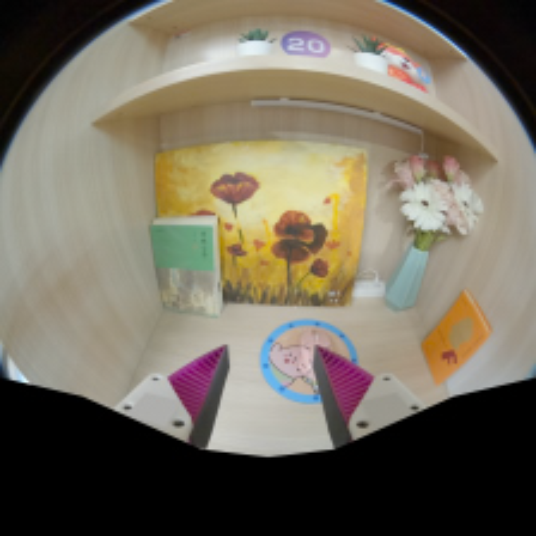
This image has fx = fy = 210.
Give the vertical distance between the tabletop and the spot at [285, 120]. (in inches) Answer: 17.6
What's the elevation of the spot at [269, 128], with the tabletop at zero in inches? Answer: 16.7
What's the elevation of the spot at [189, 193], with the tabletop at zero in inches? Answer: 11.3
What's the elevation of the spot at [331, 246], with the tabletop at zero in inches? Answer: 6.8
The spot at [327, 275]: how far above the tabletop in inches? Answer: 3.9
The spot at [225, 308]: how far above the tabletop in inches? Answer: 0.0
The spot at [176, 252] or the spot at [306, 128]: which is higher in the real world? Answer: spot at [306, 128]
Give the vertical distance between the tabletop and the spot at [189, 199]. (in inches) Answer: 10.7
